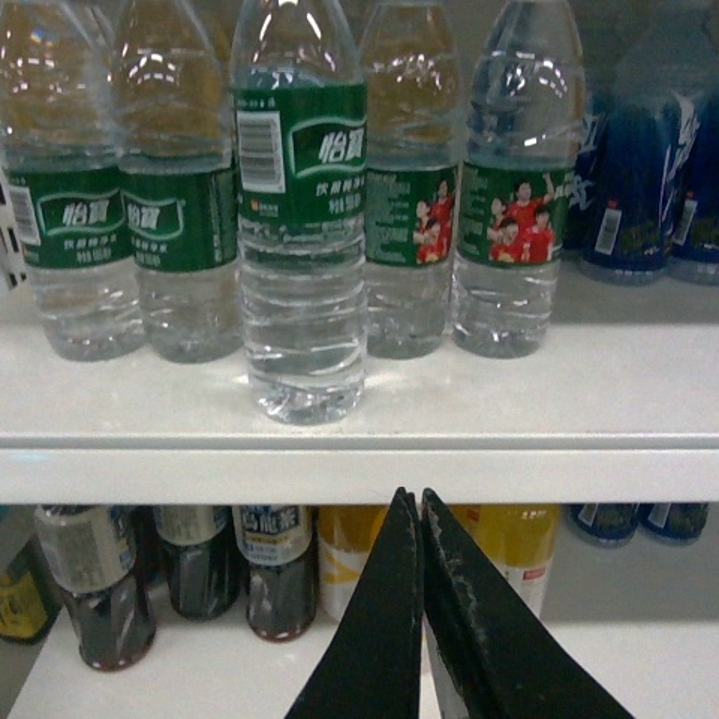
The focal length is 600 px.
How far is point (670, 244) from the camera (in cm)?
49.1
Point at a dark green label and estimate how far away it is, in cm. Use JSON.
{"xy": [180, 213], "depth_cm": 31.8}
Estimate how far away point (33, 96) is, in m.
0.30
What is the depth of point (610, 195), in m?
0.48
